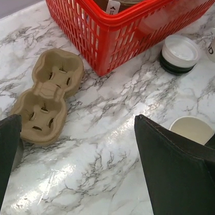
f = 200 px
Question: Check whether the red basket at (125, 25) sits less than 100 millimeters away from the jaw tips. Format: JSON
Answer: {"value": false}

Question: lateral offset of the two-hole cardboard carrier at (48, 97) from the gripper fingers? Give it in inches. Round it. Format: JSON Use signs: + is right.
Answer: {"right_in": -3}

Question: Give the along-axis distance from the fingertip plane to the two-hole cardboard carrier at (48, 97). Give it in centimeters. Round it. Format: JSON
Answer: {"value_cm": 19}

